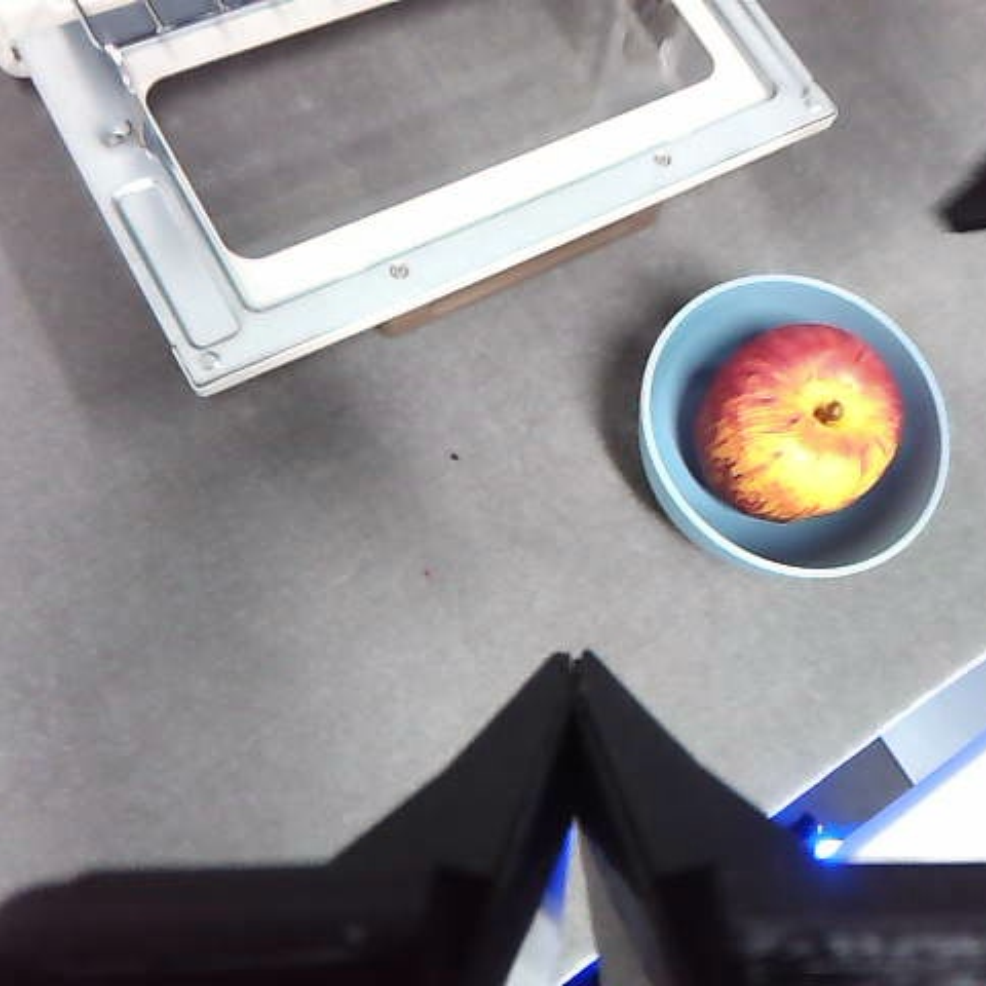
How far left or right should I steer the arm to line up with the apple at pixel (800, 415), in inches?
Right by 3.2 inches.
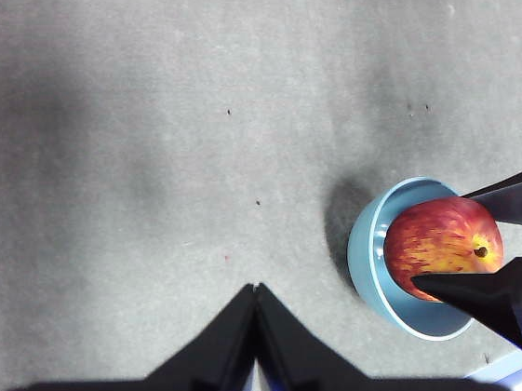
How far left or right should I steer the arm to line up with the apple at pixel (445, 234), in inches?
Right by 5.0 inches.
